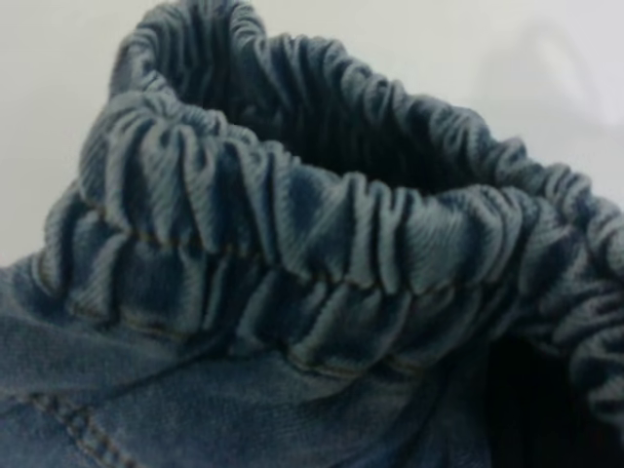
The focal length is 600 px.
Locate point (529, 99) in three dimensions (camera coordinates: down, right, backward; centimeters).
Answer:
(-8.1, 12.1, -34.4)

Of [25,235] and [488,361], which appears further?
[25,235]

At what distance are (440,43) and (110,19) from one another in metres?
0.176

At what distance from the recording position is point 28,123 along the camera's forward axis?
248mm

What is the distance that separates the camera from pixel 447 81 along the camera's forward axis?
0.332 meters

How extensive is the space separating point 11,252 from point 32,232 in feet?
0.035

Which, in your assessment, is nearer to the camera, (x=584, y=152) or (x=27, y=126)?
(x=27, y=126)

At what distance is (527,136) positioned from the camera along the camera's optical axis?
13.24 inches

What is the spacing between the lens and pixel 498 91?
340 millimetres

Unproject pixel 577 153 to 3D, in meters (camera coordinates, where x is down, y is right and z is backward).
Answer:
(-0.050, 0.147, -0.342)

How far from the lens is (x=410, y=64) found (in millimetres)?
328

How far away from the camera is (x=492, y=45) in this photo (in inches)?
13.76

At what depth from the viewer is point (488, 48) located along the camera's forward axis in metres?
0.348

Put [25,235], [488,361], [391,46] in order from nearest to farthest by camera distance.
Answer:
1. [488,361]
2. [25,235]
3. [391,46]

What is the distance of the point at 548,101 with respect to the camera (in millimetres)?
347

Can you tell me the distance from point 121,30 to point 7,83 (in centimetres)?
5.6

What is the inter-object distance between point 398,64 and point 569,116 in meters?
0.107

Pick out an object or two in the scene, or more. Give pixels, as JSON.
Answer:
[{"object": "gathered waistband", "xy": [322, 245]}]
